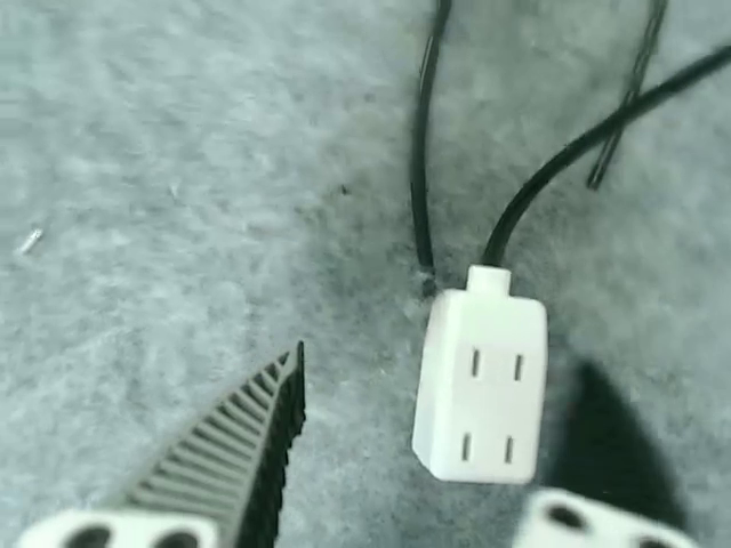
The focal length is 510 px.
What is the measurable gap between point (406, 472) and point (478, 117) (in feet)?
0.35

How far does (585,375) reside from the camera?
15.5cm

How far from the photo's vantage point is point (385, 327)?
0.492 ft

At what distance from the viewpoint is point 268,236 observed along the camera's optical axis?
0.14 meters

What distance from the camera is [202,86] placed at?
0.14 meters

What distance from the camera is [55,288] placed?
0.14 metres

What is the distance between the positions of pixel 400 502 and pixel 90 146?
135 mm

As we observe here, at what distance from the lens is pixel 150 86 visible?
13.8cm

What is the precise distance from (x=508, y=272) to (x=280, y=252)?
64mm

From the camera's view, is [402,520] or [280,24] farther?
[402,520]

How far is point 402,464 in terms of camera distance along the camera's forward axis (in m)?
0.16

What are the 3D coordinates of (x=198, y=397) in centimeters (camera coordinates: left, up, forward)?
(4.8, -3.6, 15.0)

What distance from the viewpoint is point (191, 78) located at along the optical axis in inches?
5.46

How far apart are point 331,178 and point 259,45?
40mm

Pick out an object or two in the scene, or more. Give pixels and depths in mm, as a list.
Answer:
- outlet socket (481, 383): 131 mm

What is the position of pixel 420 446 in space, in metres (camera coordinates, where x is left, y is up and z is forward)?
(-0.016, -0.048, 0.141)
